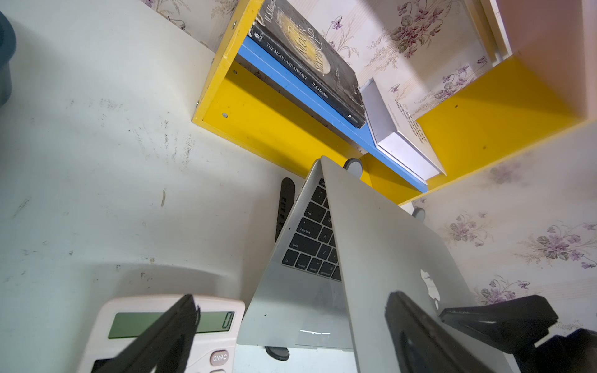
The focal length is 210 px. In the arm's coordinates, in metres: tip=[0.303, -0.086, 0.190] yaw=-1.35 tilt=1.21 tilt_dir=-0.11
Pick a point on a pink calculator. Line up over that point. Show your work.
Pink calculator: at (129, 324)
Where the gripper would land: (175, 325)
Offset right in the picture: about -0.042 m
Offset up in the picture: about -0.002 m
Picture right, in the arm's axes = (cos(yaw), sin(yaw)) = (cos(-1.35), sin(-1.35)) = (0.219, -0.976)
Picture up, in the arm's axes = (-sin(yaw), cos(yaw)) = (0.976, 0.219)
Move = offset right * picture right + offset up * picture up = -0.042 * (0.219, -0.976) + (-0.002) * (0.976, 0.219) = (-0.011, 0.041) m
New position = tip + move = (0.303, -0.086) + (-0.011, 0.041) = (0.292, -0.045) m
Distance to move = sqrt((-0.011)^2 + 0.041^2) = 0.042 m
Lined up before moving (within 0.02 m)? 0.042 >= 0.02, so no
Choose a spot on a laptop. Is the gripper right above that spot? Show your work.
Laptop: at (310, 226)
Where the gripper would land: (175, 325)
Offset right in the picture: about 0.075 m
Offset up in the picture: about 0.080 m
Picture right, in the arm's axes = (cos(yaw), sin(yaw)) = (cos(-1.35), sin(-1.35)) = (0.219, -0.976)
Picture up, in the arm's axes = (-sin(yaw), cos(yaw)) = (0.976, 0.219)
Move = offset right * picture right + offset up * picture up = 0.075 * (0.219, -0.976) + 0.080 * (0.976, 0.219) = (0.095, -0.056) m
New position = tip + move = (0.303, -0.086) + (0.095, -0.056) = (0.398, -0.142) m
Distance to move = sqrt(0.095^2 + (-0.056)^2) = 0.110 m
Lined up (within 0.02 m)? 0.110 >= 0.02, so no
